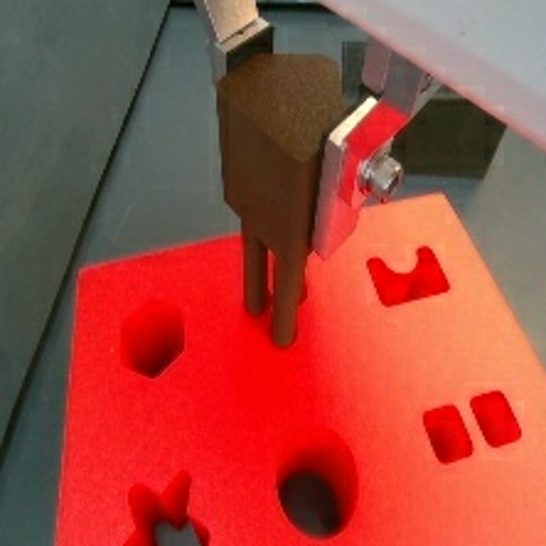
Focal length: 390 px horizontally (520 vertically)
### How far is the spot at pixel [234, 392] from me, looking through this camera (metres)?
It's 0.184 metres away.

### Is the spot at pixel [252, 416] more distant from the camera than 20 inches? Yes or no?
no

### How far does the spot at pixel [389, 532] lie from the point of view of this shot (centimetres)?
Approximately 15.7 centimetres.

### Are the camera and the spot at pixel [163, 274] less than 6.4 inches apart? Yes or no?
no

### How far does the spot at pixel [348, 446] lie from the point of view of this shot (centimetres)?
17.4 centimetres, roughly.

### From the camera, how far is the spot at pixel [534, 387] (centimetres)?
About 18.9 centimetres from the camera.

